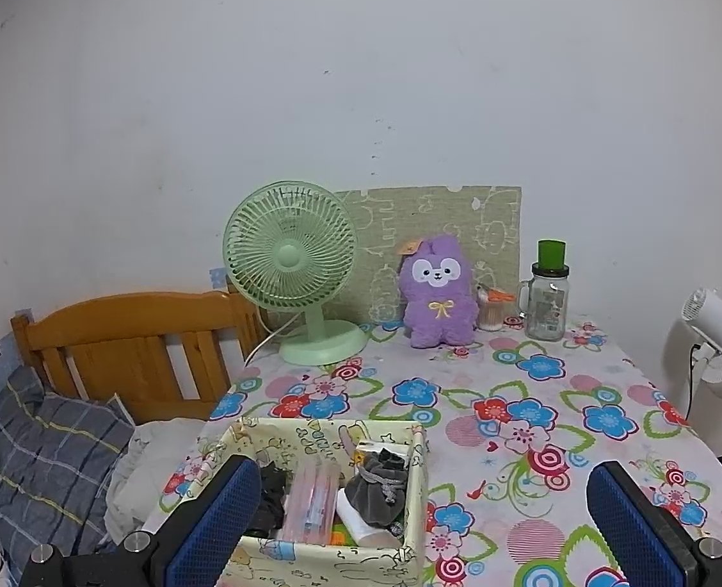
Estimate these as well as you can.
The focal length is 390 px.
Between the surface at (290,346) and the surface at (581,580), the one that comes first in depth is the surface at (581,580).
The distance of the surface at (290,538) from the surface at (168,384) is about 80.0 centimeters.
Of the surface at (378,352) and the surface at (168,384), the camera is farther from the surface at (168,384).
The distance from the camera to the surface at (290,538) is 27.8 centimeters.
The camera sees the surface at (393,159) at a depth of 75.7 centimeters.
